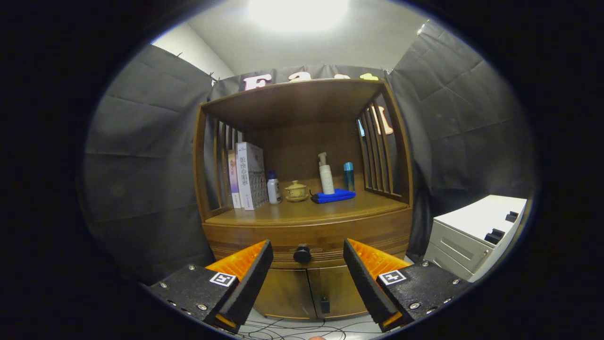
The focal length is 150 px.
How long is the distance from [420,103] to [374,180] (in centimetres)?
102.7

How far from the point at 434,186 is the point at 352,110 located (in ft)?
2.84

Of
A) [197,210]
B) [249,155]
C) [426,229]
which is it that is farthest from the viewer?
[426,229]

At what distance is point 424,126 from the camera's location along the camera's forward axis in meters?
0.86

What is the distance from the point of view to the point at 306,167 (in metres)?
0.67

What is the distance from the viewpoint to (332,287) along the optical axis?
0.30 meters

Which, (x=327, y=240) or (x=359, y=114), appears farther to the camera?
(x=359, y=114)

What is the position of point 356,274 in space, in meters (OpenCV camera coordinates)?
(0.039, 0.087, 0.091)

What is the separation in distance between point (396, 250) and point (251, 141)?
728 mm

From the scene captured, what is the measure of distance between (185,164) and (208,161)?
0.17 meters

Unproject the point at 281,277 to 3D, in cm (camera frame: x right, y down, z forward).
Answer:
(-6.0, 28.9, 30.3)

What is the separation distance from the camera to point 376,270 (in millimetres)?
78

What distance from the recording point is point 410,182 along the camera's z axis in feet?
0.99

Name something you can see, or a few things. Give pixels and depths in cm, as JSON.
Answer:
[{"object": "countertop", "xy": [306, 212], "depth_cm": 39.1}, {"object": "pump bottle", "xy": [326, 174], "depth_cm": 57.7}, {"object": "lidded tan cup", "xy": [296, 191], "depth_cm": 54.0}, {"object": "round black knob", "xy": [302, 255], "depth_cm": 26.9}, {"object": "small white bottle", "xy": [273, 188], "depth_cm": 53.0}, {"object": "blue cloth", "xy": [333, 195], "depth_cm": 49.2}]

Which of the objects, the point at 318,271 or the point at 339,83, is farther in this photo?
the point at 339,83

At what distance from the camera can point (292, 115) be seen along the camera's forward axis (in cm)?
54.6

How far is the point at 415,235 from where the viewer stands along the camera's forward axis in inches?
37.38

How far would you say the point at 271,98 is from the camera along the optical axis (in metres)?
0.39
